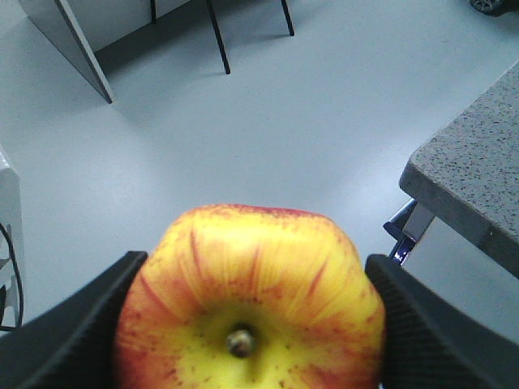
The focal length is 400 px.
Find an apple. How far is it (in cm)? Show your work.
Pixel: (251, 297)
Edges: (126, 296), (379, 296)
Span in the image = 379 - 126 = 253 px
Real span: about 5.9 cm
Distance = focal length * real span / span in the image = 400 * 5.9 / 253 = 9.3 cm
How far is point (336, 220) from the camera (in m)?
1.255
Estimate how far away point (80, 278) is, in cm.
121.2
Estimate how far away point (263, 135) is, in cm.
145.6
